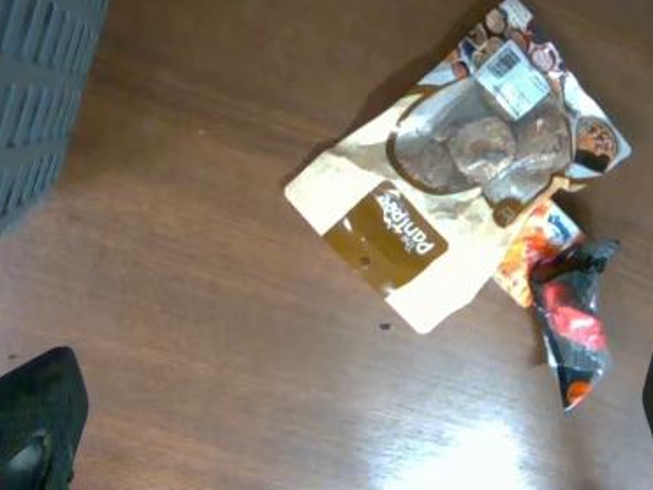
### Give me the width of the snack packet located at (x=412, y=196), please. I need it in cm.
~13.3 cm

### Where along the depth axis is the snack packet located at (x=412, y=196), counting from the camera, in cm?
~41.9 cm

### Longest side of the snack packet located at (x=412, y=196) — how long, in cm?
~22.2 cm

